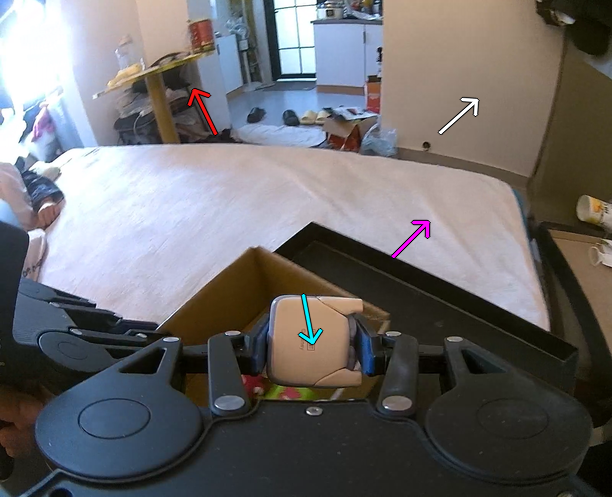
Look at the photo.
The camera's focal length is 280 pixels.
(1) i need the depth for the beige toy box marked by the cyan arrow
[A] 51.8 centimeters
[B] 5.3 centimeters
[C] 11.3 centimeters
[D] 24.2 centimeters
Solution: C
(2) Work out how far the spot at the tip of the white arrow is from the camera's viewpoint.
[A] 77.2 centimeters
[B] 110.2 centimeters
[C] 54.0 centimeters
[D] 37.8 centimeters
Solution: B
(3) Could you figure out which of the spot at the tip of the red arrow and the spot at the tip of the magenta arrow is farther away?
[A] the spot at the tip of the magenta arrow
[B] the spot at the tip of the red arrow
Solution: B
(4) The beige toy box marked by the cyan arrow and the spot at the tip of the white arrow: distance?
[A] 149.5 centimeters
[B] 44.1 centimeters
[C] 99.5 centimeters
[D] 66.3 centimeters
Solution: A
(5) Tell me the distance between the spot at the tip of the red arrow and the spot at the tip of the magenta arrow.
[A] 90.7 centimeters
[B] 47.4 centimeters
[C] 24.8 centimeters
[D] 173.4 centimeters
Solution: D
